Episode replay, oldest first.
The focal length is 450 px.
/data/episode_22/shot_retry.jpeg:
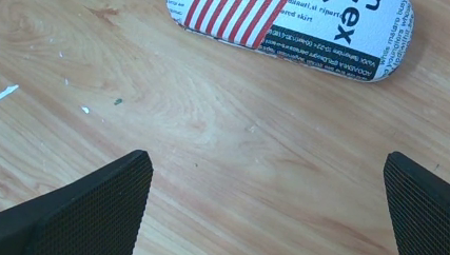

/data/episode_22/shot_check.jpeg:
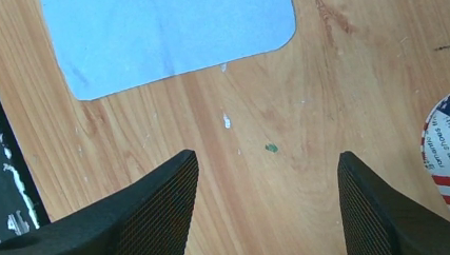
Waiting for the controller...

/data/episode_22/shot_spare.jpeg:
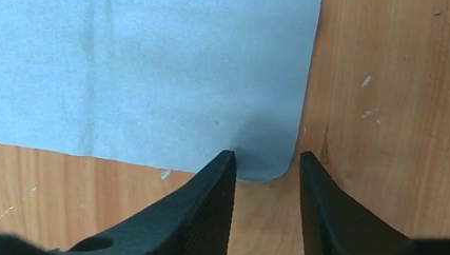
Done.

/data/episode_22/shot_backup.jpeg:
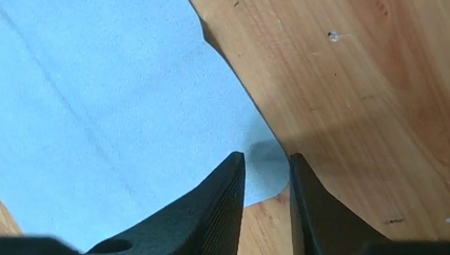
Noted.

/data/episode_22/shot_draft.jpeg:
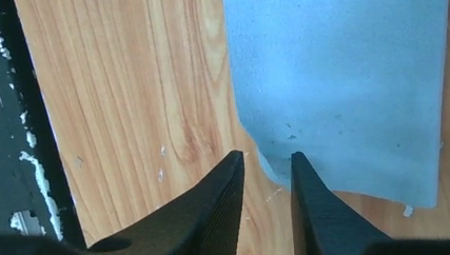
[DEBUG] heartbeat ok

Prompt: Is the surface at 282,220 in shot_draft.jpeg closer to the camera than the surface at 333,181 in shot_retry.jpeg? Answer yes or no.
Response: Yes.

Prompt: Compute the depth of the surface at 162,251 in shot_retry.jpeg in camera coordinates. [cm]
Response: Roughly 31.2 centimeters.

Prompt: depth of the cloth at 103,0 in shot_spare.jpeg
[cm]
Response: Roughly 13.9 centimeters.

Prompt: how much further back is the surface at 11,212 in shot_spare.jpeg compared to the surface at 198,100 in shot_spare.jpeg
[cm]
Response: Roughly 2.8 centimeters.

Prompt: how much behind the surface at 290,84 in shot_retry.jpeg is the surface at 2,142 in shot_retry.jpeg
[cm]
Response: Roughly 5.4 centimeters.

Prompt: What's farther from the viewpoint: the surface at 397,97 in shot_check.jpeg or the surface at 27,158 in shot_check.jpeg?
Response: The surface at 27,158 in shot_check.jpeg.

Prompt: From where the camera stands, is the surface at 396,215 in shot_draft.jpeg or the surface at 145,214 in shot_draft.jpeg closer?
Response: The surface at 396,215 in shot_draft.jpeg.

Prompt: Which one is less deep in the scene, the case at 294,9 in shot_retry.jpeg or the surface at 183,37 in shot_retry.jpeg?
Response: The case at 294,9 in shot_retry.jpeg.

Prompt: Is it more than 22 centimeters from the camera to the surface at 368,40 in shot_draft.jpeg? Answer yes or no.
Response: No.

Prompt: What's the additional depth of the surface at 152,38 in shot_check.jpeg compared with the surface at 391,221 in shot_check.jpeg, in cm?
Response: Roughly 14.3 centimeters.

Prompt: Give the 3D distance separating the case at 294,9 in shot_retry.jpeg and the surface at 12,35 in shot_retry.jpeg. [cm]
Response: Roughly 22.1 centimeters.

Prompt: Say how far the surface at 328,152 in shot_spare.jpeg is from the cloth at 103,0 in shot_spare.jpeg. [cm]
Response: Roughly 8.5 centimeters.

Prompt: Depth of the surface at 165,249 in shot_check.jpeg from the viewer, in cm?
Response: Roughly 11.5 centimeters.

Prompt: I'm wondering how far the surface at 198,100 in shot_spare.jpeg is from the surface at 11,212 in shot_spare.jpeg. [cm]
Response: Roughly 8.3 centimeters.

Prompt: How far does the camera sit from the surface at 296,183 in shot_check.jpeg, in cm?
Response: Roughly 21.3 centimeters.

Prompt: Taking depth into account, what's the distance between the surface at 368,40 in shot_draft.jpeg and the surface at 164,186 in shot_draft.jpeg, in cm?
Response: Roughly 9.9 centimeters.

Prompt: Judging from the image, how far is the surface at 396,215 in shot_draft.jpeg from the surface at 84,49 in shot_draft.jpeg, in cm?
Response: Roughly 12.8 centimeters.

